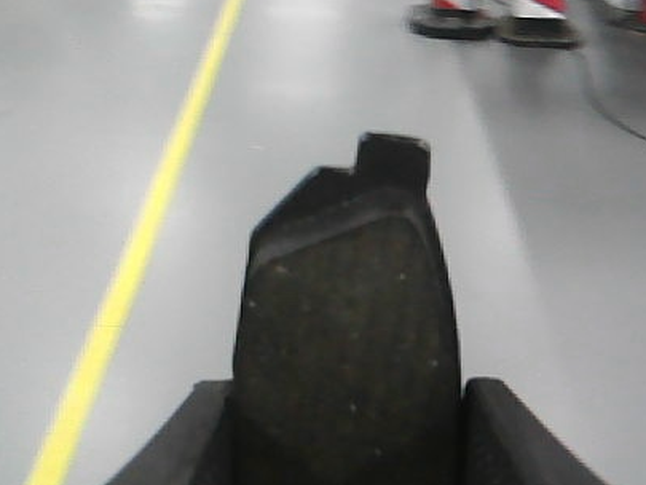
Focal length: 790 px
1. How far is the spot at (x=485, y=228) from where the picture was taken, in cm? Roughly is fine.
It's roughly 218 centimeters from the lens.
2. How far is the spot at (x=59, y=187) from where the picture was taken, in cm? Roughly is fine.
It's roughly 224 centimeters from the lens.
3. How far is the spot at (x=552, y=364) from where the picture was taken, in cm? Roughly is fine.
It's roughly 170 centimeters from the lens.
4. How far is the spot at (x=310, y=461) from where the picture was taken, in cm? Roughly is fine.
It's roughly 12 centimeters from the lens.
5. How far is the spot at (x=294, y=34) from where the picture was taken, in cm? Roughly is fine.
It's roughly 350 centimeters from the lens.
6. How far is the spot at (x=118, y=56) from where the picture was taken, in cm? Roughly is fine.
It's roughly 315 centimeters from the lens.
